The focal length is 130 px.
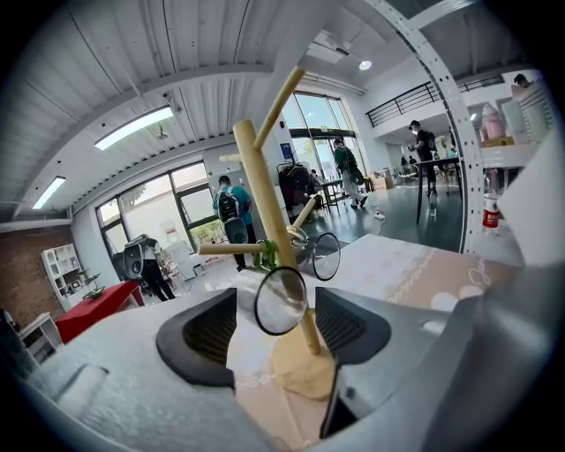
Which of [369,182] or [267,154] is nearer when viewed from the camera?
[267,154]

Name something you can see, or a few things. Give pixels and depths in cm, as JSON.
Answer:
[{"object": "bare peg", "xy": [231, 250], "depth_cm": 9.5}, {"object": "pole", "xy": [262, 204], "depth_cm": 11.7}]

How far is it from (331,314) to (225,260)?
123.17 inches

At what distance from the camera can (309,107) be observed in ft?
12.402

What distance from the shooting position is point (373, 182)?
432.4 cm

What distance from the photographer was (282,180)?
321.2 cm

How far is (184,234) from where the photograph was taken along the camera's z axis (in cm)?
280.4

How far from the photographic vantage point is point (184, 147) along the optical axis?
246.0cm

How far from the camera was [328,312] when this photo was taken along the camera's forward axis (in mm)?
85

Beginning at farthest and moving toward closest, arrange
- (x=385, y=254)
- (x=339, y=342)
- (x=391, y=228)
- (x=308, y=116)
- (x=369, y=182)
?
(x=369, y=182)
(x=308, y=116)
(x=391, y=228)
(x=385, y=254)
(x=339, y=342)

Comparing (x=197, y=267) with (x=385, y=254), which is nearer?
(x=385, y=254)

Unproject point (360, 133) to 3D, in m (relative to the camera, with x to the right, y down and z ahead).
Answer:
(3.158, -3.558, 4.221)

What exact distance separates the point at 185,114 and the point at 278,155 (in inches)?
92.24

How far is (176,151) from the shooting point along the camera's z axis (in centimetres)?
239.7

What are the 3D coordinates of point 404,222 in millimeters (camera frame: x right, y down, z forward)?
(1785, -9, 1513)

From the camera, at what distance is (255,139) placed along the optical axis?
10.6 centimetres

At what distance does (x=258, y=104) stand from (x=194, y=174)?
86.79 inches

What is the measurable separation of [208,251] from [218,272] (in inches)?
107.04
